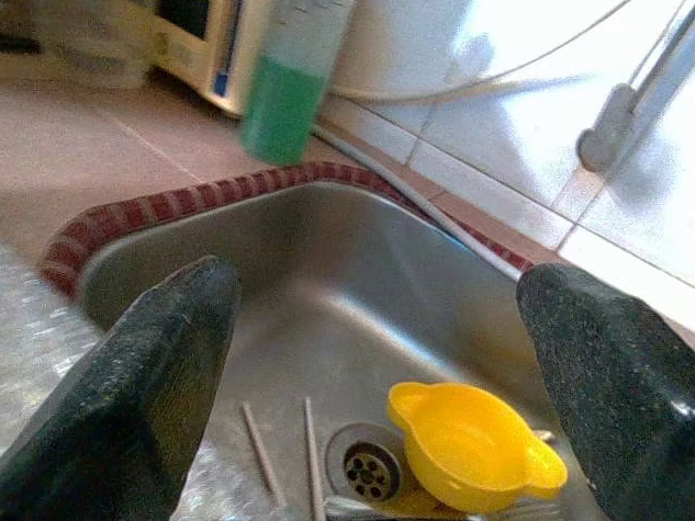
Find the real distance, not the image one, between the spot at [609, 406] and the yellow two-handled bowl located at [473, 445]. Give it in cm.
31.4 centimeters
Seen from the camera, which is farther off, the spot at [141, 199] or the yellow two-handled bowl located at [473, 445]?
the yellow two-handled bowl located at [473, 445]
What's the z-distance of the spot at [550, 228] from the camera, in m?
0.458 meters
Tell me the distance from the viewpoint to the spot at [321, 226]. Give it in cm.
44.4 centimeters
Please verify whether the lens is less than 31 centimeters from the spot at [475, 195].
no
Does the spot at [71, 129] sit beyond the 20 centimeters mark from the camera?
yes
